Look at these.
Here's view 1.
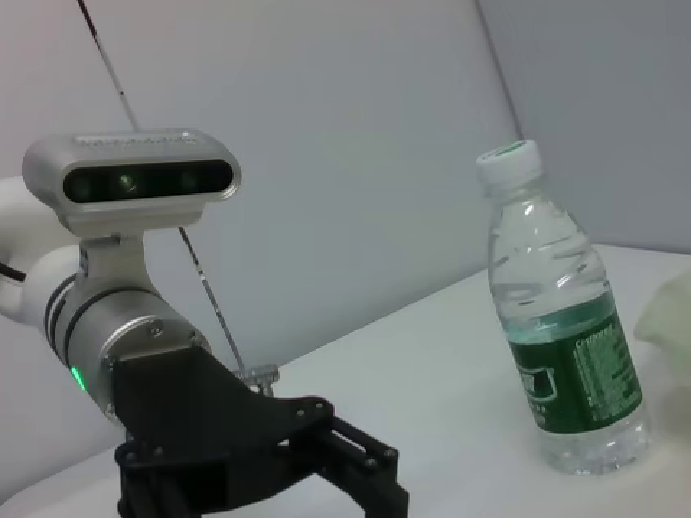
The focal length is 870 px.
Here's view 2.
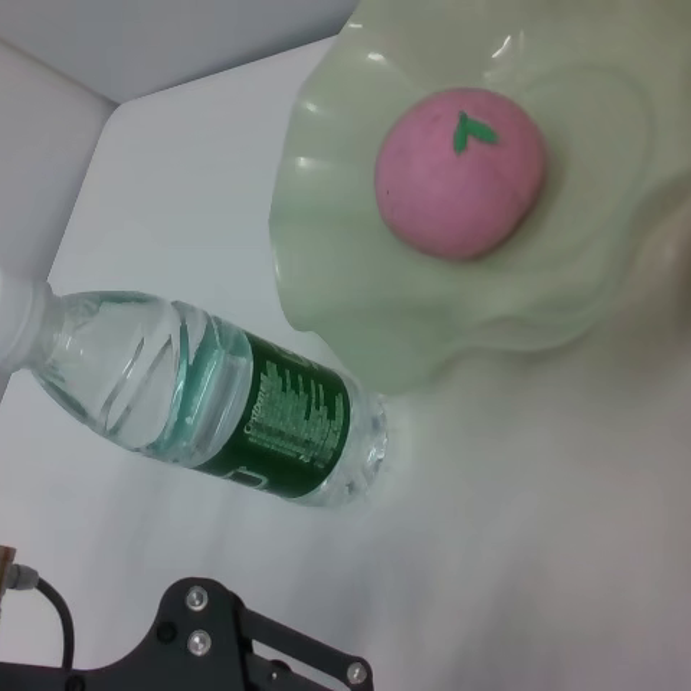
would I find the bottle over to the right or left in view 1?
Right.
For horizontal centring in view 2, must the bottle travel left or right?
Right.
